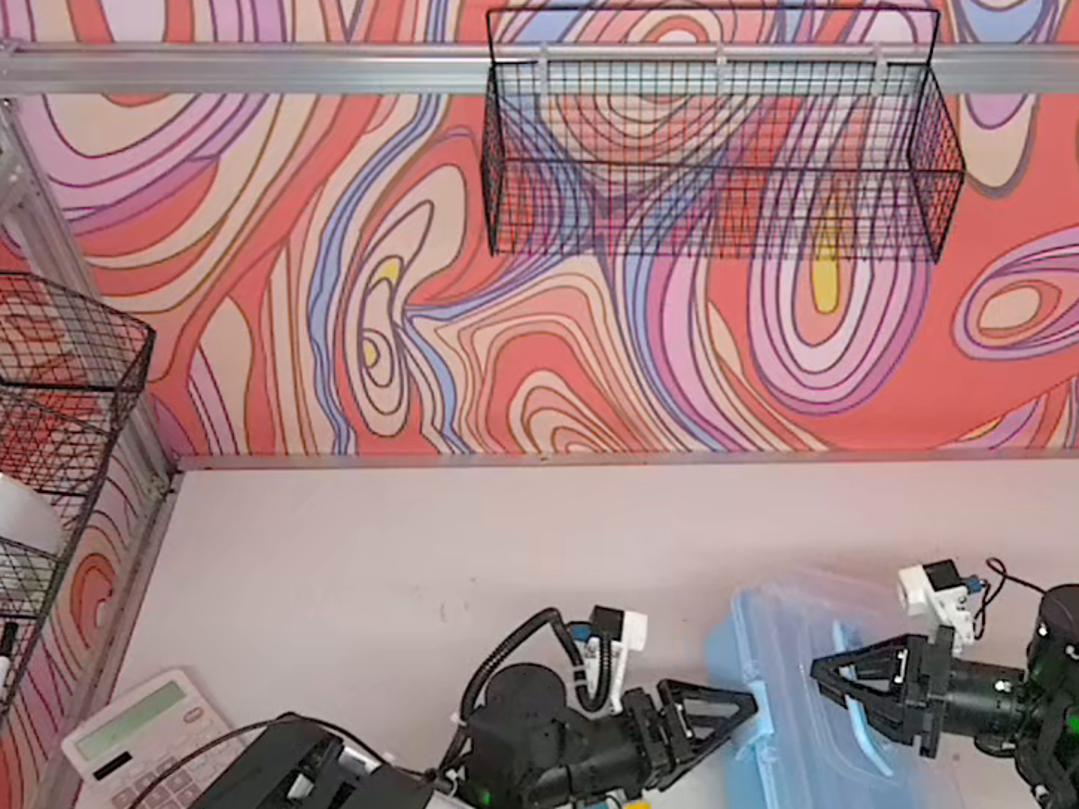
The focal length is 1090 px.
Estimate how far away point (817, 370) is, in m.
1.204
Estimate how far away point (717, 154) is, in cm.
101.2
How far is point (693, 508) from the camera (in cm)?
125.9
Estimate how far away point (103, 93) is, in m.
0.953
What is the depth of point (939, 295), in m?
1.134
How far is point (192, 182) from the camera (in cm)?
101.8
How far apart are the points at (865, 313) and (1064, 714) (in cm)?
55.0
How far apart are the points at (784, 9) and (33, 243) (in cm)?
71.7
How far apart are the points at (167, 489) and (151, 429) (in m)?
0.070
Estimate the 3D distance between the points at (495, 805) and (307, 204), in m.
0.616
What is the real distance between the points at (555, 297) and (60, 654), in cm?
60.7
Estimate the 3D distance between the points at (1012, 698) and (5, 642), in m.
0.714
